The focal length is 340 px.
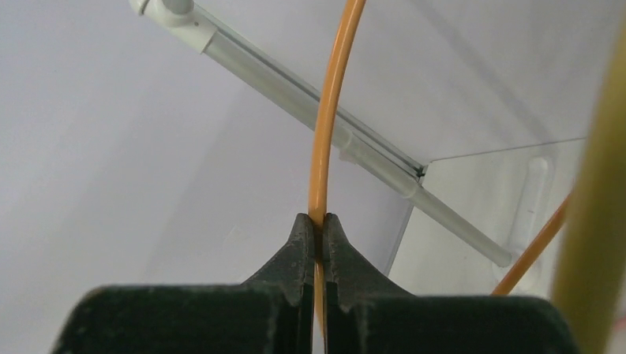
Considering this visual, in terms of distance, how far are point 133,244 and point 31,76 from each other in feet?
1.015

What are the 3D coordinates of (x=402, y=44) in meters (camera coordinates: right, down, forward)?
(0.133, -0.197, 0.502)

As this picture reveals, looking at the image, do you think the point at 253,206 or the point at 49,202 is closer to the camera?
the point at 49,202

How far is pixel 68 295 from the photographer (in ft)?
1.796

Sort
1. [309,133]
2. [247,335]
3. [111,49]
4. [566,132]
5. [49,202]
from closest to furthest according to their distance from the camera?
1. [247,335]
2. [566,132]
3. [49,202]
4. [111,49]
5. [309,133]

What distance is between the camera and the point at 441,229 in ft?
2.163

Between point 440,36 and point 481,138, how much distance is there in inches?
9.80

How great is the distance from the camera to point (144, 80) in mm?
617

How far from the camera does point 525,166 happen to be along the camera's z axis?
1.863 feet

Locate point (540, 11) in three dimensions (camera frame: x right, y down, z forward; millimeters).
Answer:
(251, -183, 366)

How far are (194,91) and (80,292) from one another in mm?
391

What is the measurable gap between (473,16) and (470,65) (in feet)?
0.281

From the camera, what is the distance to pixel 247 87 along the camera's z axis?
0.696 m

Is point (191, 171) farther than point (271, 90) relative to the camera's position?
Yes

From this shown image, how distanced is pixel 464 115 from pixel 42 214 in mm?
712

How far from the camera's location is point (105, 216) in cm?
57.7

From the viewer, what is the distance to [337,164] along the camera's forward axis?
77.4cm

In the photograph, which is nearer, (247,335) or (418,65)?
(247,335)

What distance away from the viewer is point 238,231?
2.198 ft

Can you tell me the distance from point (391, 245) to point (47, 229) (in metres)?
0.672

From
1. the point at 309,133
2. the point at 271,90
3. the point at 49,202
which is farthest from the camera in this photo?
the point at 309,133

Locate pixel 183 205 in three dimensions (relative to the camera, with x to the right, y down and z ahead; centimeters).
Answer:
(-23.7, 5.2, 63.1)

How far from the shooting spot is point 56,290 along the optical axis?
0.542 metres
